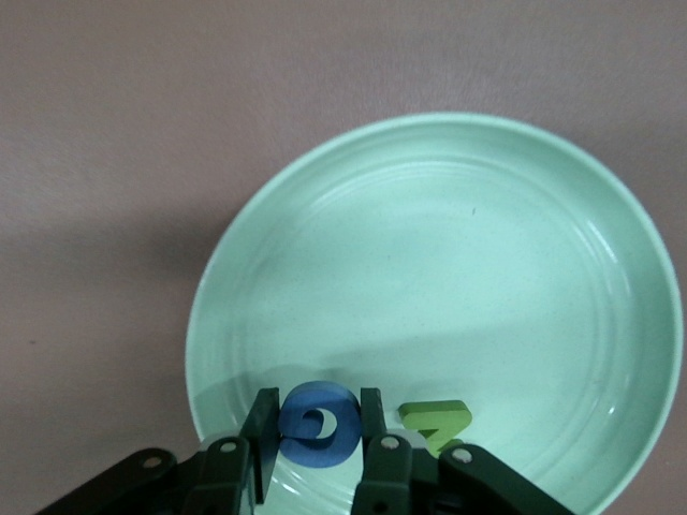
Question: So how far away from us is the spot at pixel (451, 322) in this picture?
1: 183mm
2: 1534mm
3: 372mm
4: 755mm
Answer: 1

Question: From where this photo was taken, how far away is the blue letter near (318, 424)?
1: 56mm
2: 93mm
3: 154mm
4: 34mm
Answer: 3

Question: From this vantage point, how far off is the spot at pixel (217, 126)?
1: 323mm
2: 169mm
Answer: 2

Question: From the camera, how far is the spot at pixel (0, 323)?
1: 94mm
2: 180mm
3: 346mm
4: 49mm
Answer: 2

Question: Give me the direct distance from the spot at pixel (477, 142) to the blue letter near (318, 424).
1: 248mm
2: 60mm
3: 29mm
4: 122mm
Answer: 4

